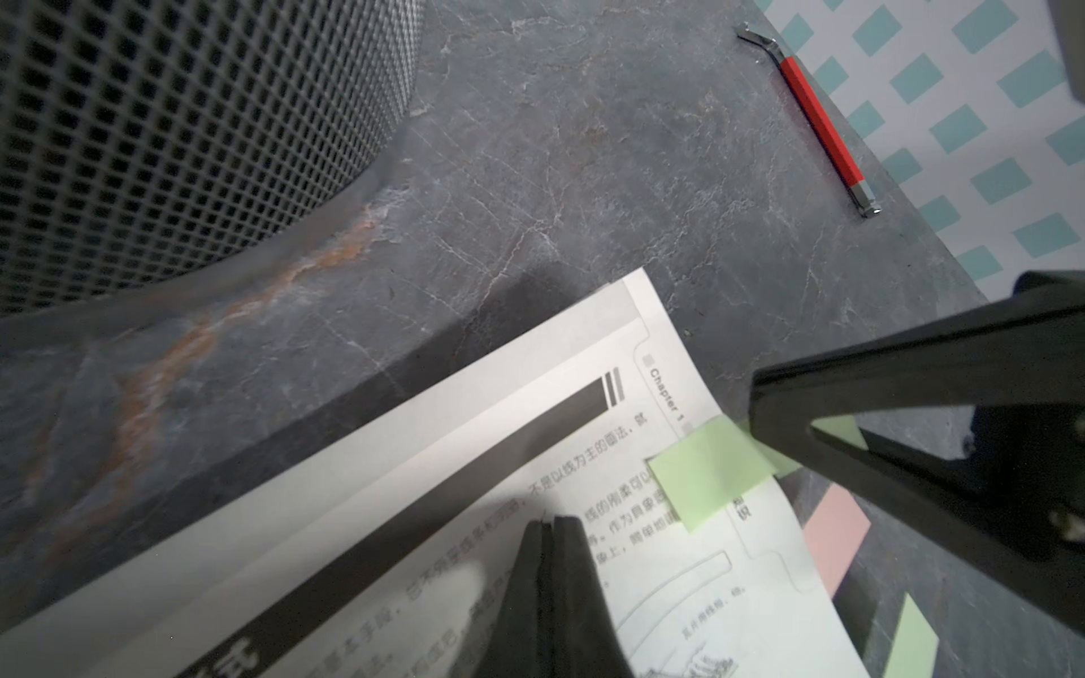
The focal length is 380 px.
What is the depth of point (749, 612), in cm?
11.3
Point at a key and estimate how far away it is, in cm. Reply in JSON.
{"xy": [821, 123], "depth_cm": 30.8}
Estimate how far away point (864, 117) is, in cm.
40.4
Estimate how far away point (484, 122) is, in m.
0.17
